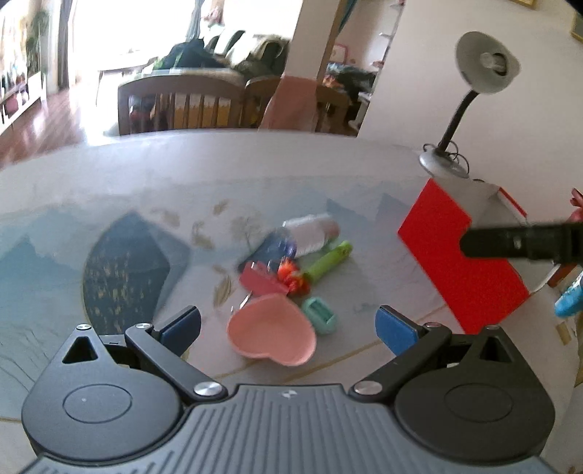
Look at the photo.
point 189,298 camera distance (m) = 0.250
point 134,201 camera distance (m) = 0.322
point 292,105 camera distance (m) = 0.952
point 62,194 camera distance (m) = 0.297
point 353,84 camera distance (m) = 2.995
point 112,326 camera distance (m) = 0.205
